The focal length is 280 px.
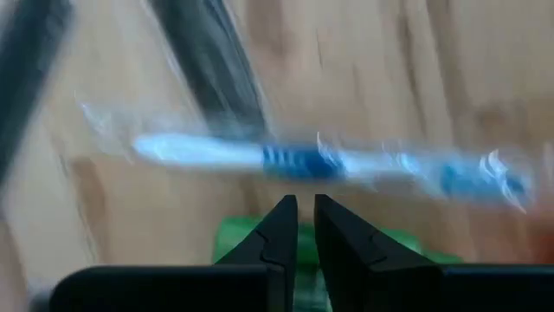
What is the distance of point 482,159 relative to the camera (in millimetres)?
109

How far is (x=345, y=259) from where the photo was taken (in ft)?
0.226

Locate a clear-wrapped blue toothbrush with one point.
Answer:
(329, 160)

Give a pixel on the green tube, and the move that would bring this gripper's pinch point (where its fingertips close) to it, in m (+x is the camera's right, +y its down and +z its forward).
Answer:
[228, 232], offset (-0.032, 0.012, 0.001)

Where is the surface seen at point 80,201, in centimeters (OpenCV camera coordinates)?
(-9.7, 2.2, 13.4)

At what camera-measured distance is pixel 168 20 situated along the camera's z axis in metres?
0.123

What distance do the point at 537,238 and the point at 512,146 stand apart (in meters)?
0.037

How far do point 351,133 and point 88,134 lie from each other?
0.121 m

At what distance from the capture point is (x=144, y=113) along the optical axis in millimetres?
127

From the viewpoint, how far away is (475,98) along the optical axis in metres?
0.108

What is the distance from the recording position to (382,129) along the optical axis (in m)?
0.114

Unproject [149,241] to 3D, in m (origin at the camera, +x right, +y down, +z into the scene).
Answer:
(-0.062, 0.040, 0.130)

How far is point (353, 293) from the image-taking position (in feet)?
0.212

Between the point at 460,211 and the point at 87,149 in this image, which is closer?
the point at 460,211

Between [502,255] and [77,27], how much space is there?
208 mm

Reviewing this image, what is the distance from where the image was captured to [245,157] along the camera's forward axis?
121 millimetres

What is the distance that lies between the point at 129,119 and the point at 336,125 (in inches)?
3.69

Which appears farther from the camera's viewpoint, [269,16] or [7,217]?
[7,217]

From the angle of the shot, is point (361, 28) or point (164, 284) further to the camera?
point (361, 28)
